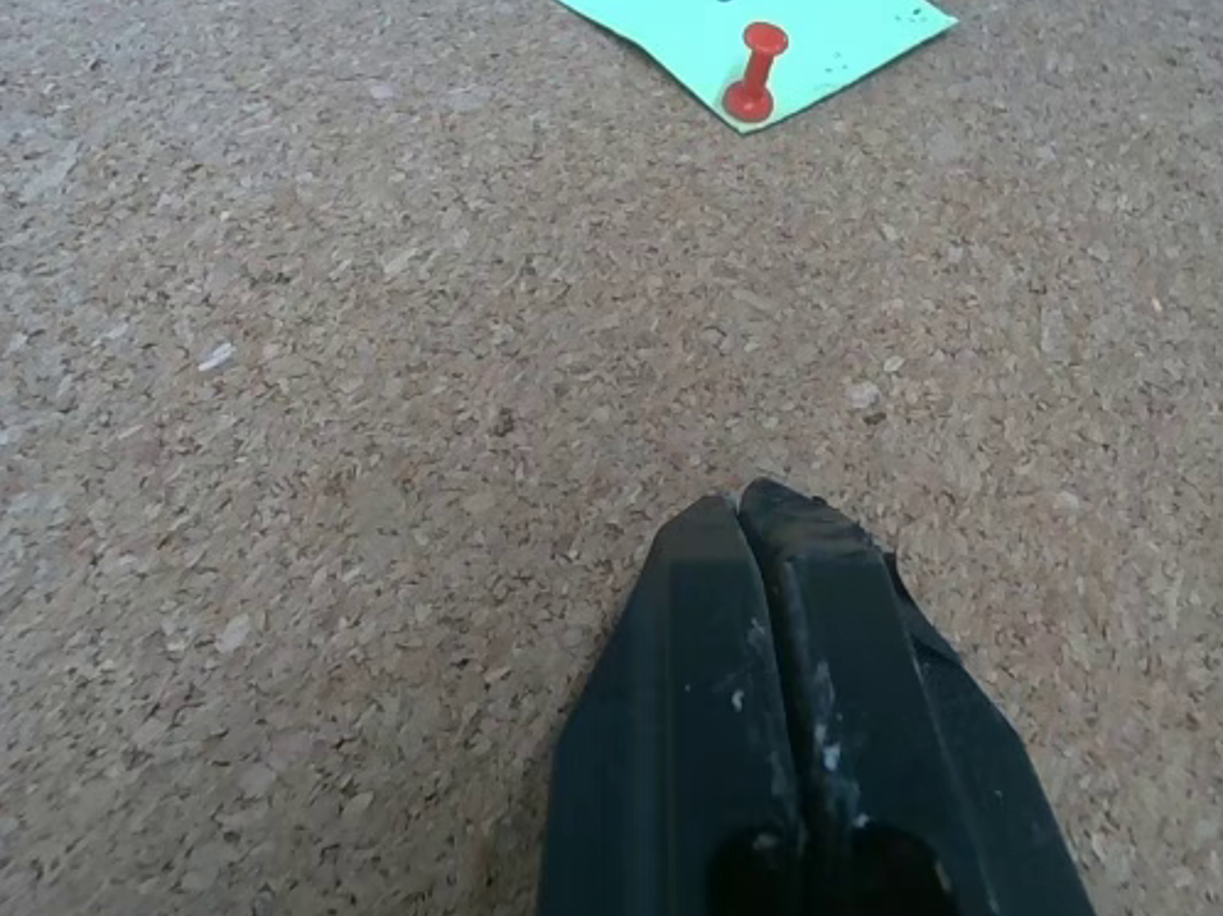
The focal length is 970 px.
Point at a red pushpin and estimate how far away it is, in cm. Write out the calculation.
Location: (752, 69)
Endpoints: (741, 122), (775, 25)
Size in the image = √((775 − 741)² + (122 − 25)²) = 103 px
True size ≈ 1.5 cm
Distance = focal length × true size / size in the image = 970 × 1.5 / 103 = 14.1 cm
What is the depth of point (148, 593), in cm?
9.7
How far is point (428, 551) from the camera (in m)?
0.102
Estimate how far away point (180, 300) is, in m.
0.118
